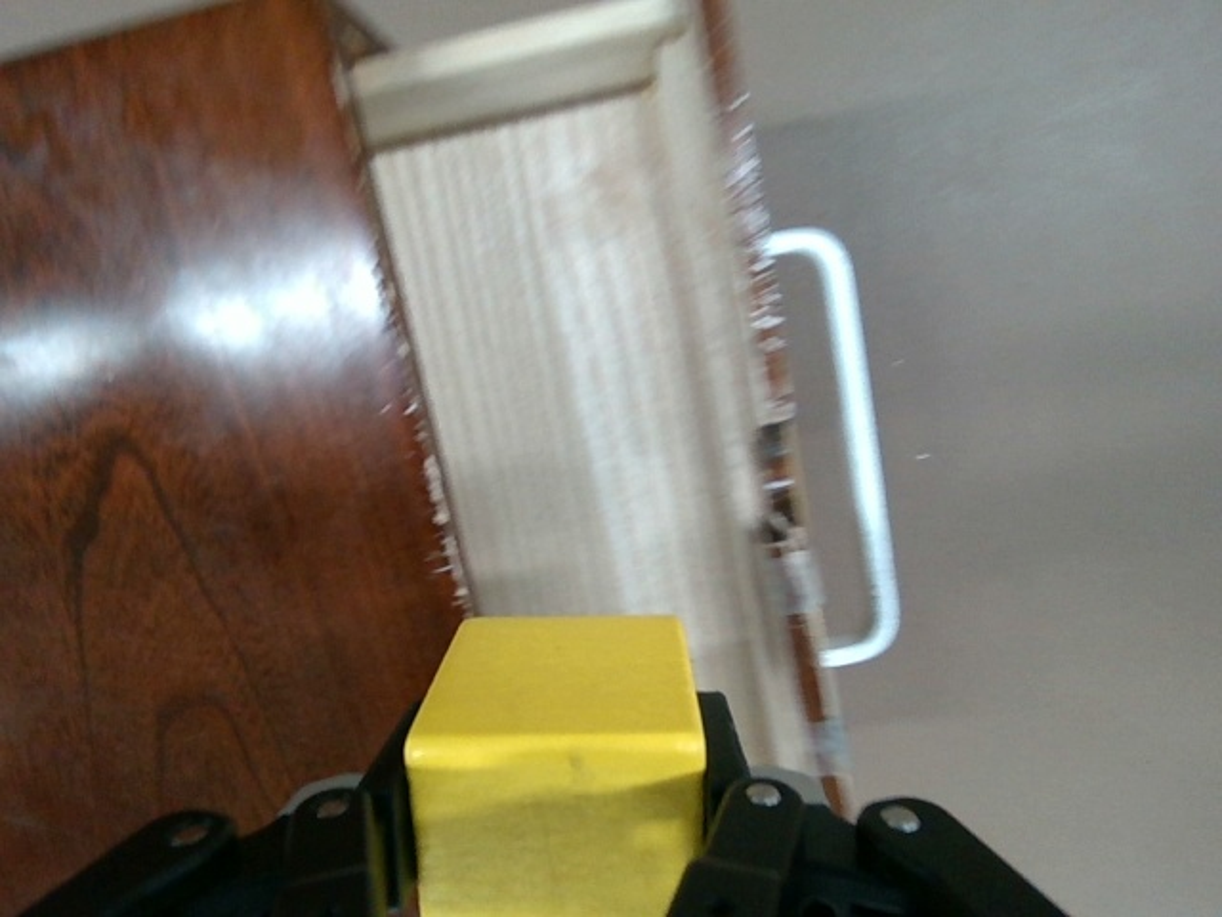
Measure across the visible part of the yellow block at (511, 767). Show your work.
Physical size ≈ 4.9 cm
Opposite edges: (407, 767), (703, 767)
Apparent size = 703 - 407 = 296 px
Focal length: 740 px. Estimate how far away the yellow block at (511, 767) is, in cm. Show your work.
Distance from the camera = focal length · physical size / apparent size = 740 · 4.9 / 296 = 12.3 cm
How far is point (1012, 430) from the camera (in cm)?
41.1
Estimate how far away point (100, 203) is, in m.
0.218
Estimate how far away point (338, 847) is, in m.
0.101
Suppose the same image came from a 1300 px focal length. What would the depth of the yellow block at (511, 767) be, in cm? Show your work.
Distance from the camera = focal length · physical size / apparent size = 1300 · 4.9 / 296 = 21.5 cm
